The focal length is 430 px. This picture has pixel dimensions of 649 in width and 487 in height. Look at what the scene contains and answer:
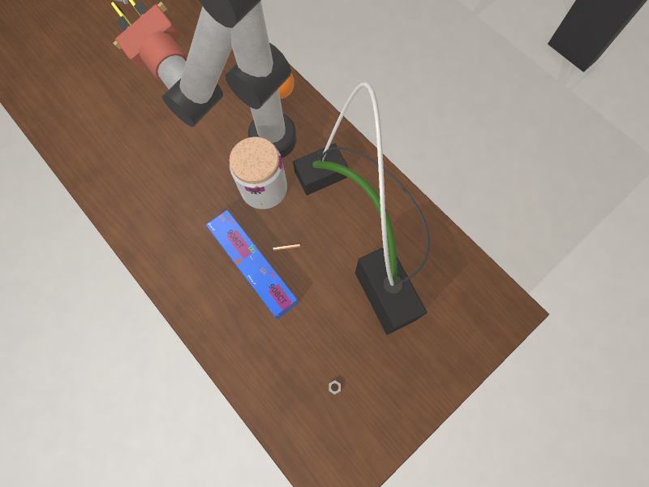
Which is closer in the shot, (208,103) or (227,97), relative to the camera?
(208,103)

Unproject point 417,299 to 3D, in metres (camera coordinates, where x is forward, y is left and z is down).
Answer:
(0.661, -0.141, 0.086)

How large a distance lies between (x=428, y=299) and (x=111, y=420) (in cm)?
118.2

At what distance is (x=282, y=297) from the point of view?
2.391 ft

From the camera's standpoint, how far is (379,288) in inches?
26.26

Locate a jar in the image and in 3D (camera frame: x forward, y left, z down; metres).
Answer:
(258, 172), at (0.707, 0.108, -0.116)

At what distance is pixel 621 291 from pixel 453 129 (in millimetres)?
836

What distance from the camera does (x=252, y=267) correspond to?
0.74 m

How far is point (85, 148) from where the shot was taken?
86.0cm

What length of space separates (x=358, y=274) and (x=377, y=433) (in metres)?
0.26

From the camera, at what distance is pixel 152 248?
79.6 cm

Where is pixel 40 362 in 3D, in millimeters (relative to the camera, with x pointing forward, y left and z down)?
(1462, 955, 400)

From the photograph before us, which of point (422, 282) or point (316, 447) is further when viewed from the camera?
point (422, 282)

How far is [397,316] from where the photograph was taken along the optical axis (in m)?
0.65

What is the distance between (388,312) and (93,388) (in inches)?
48.03

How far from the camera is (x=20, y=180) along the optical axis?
1.67 m

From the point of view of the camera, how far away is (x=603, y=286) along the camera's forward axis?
4.985 ft

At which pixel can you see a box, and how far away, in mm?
[252, 265], 746 mm

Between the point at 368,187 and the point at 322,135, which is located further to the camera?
the point at 322,135
